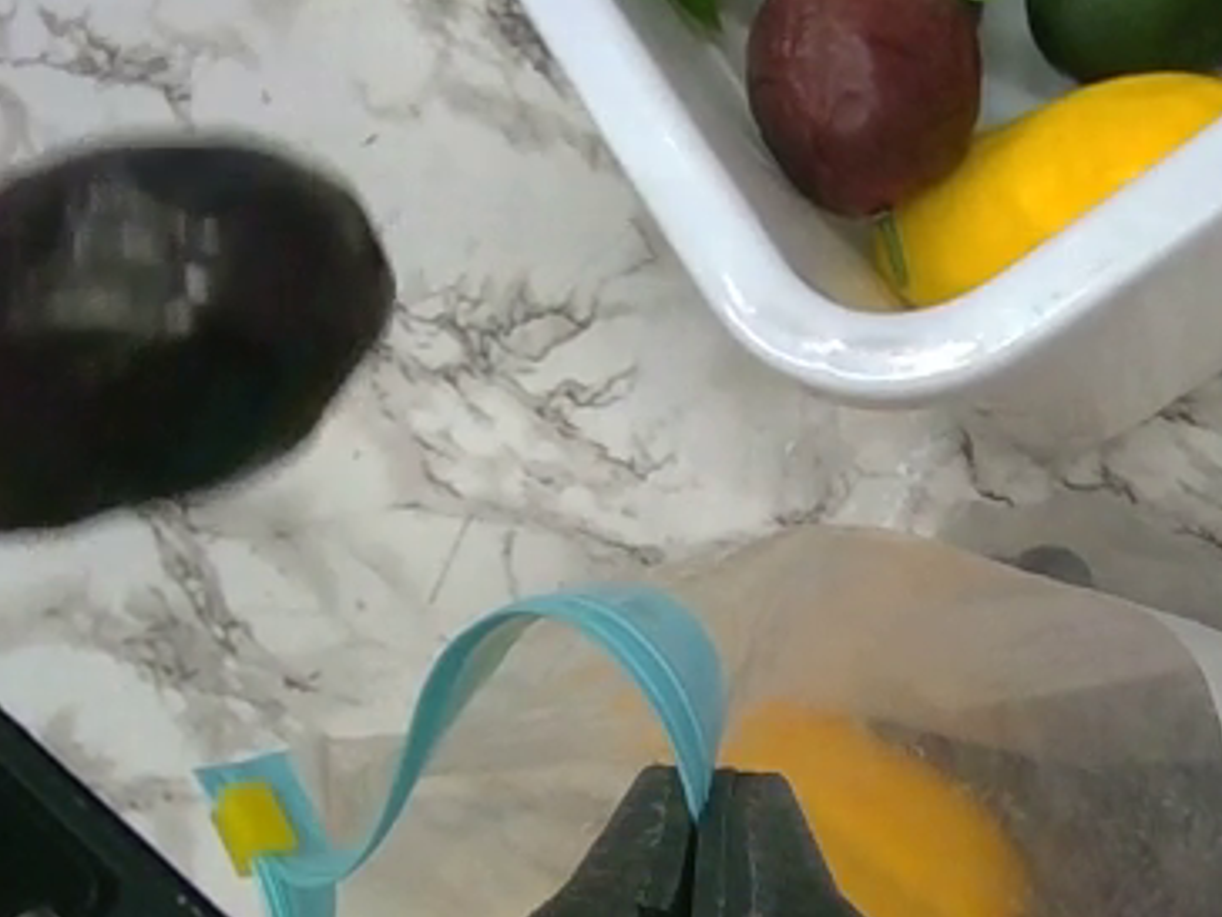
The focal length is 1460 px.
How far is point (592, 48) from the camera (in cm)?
28.7
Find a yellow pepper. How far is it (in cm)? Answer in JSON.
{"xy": [1089, 139], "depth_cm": 33.6}
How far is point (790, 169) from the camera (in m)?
0.345
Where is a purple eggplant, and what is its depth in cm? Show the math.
Pixel: (102, 337)
Edge pixels: (15, 176), (125, 504)
Span in pixels = sqrt((125 - 15)**2 + (504 - 176)**2) = 346 px
Real span ~ 3.7 cm
Depth = focal length * real span / span in pixels = 1460 * 3.7 / 346 = 15.6 cm
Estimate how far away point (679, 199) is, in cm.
27.2
